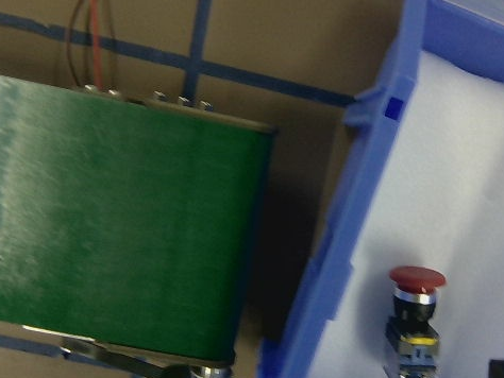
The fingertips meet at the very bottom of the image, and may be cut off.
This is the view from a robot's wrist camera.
Input: Relative to the hand, does the foam liner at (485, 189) fall on the left or right?
Output: right
Input: Report the distance the foam liner lies ahead of the fingertips along the gripper's heading. [centimetres] Roughly is fine.
Output: 21
Input: Vertically, in the gripper's view, how far is the foam liner from the jaws' center line? [centimetres] Roughly is fine. Count down as positive.
Output: -4
